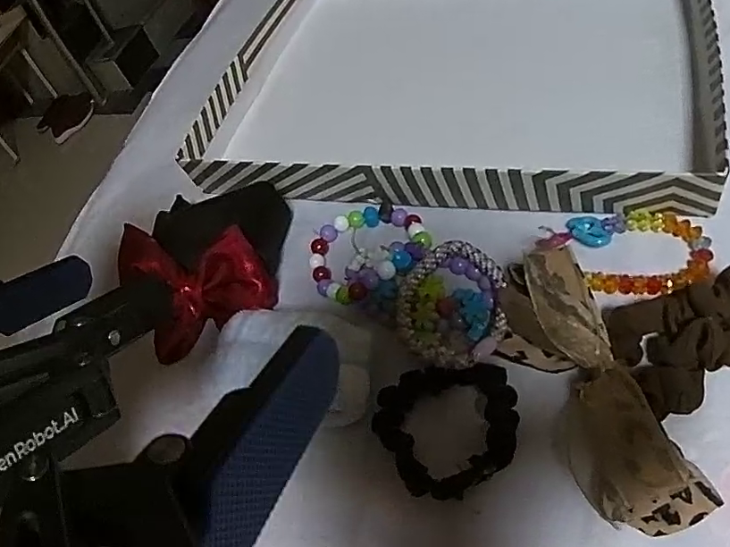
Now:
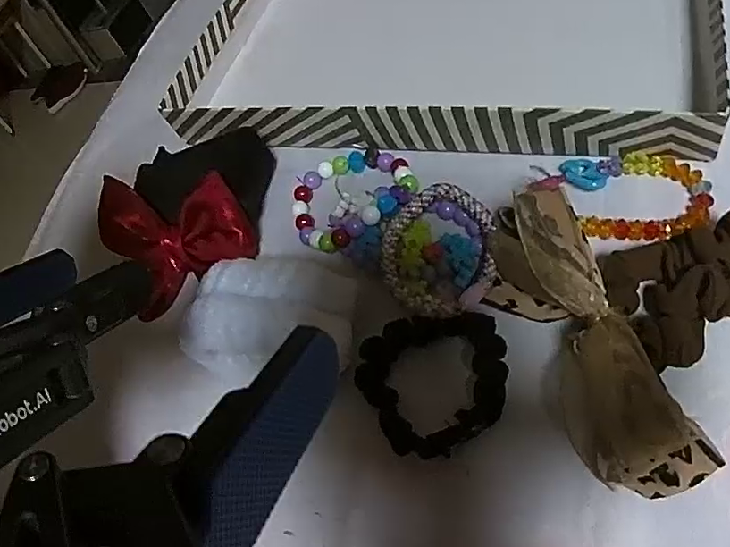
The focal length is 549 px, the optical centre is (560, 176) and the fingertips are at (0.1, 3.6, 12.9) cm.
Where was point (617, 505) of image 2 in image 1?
[620, 541]
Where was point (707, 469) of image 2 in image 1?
[706, 509]
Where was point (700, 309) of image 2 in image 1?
[700, 360]
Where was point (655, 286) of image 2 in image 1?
[657, 338]
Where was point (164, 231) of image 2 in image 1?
[183, 278]
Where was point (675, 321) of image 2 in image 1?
[675, 371]
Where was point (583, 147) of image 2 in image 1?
[589, 205]
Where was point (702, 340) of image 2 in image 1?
[701, 389]
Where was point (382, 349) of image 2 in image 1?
[399, 397]
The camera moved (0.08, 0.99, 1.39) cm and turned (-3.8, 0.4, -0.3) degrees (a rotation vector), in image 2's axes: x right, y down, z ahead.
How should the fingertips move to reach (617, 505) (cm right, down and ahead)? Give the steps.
Match in image 1: (620, 541)
Lens distortion: too large to triangulate
Depth by eye: about 17.9 cm
Right of the camera: about 2.2 cm
Down from the camera: about 12.4 cm
From the fingertips = (right, down, depth) - fingertips = (2.2, 12.4, 17.9) - (0.1, 3.6, 12.9) = (2.1, 8.8, 5.0) cm
Would the fingertips close on that exact spot? no
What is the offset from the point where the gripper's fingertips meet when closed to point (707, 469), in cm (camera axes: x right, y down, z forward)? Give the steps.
Match in image 1: (706, 509)
Lens distortion: too large to triangulate
Depth by eye: about 17.1 cm
Right of the camera: about 5.3 cm
Down from the camera: about 10.5 cm
From the fingertips = (right, down, depth) - fingertips = (5.3, 10.5, 17.1) - (0.1, 3.6, 12.9) = (5.2, 6.9, 4.2) cm
Would the fingertips close on that exact spot? no
